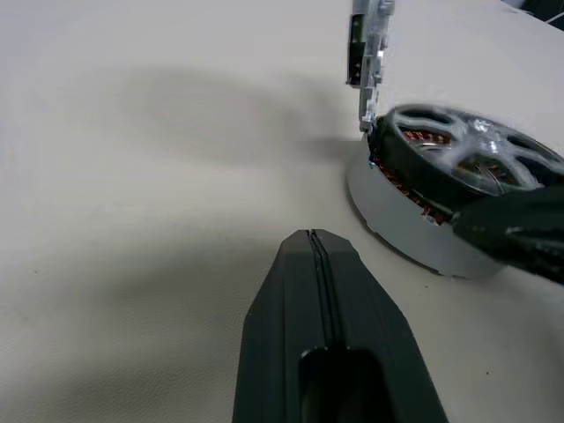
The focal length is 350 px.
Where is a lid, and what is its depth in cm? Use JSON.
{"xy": [371, 15], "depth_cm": 12.7}
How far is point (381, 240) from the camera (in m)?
0.155
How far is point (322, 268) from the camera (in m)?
0.072
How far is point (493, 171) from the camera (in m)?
0.140
